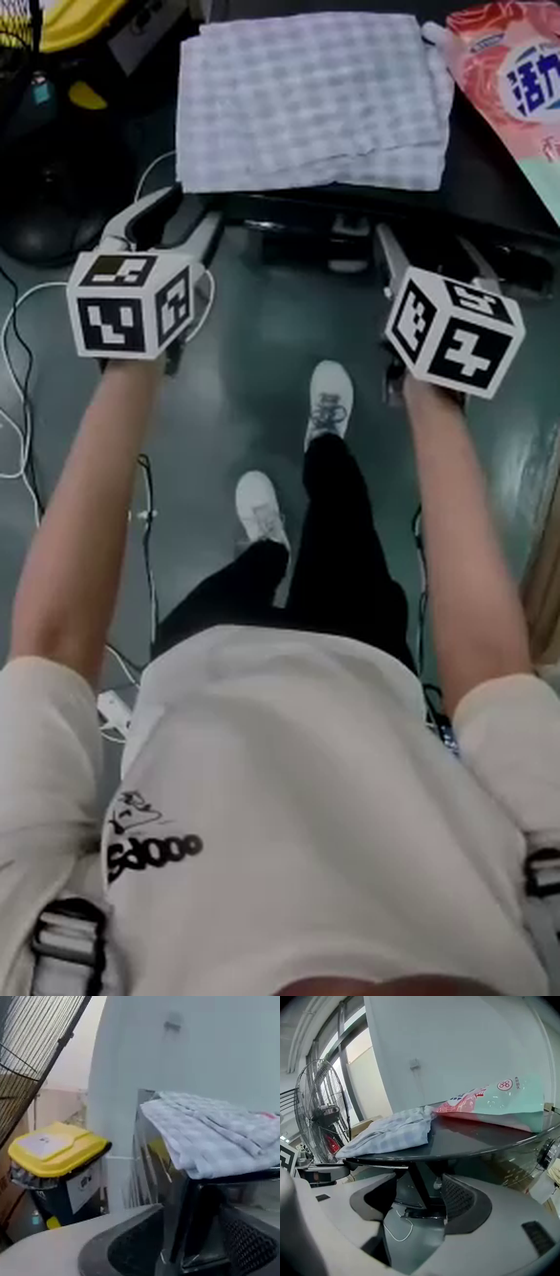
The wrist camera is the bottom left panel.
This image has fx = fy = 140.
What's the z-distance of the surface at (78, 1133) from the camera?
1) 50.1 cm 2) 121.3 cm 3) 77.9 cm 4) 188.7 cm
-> 3
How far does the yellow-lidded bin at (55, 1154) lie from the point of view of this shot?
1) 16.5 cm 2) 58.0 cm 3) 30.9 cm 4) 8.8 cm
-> 2
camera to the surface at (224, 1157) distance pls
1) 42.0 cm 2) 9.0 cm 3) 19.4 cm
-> 2
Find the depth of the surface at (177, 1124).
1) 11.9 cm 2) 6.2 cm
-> 1
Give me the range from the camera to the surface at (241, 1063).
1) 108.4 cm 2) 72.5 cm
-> 2
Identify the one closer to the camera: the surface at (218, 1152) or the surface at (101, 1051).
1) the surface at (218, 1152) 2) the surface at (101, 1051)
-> 1
